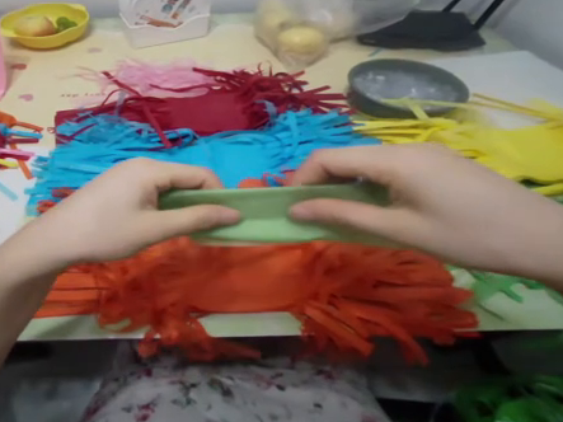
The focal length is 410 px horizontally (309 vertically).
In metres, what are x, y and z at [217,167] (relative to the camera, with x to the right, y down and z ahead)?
(-0.081, -0.075, 0.564)

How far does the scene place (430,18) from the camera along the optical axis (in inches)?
33.13

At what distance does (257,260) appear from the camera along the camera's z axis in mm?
498

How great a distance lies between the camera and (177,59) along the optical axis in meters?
0.668

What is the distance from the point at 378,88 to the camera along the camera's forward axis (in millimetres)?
722

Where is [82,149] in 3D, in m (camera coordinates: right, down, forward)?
(-0.266, -0.100, 0.515)

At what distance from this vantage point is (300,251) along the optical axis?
20.36 inches

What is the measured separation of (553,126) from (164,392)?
723 millimetres

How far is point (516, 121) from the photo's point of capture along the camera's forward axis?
0.706 m

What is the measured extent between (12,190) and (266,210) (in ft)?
1.318

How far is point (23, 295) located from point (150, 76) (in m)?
0.569

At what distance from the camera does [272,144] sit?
58.6 cm

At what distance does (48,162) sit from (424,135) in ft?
1.719

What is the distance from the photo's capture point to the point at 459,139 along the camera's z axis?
2.122 feet

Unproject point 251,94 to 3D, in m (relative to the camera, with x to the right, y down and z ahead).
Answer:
(-0.037, -0.239, 0.637)

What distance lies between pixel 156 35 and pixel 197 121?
13.40 inches

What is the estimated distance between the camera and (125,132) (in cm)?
52.1
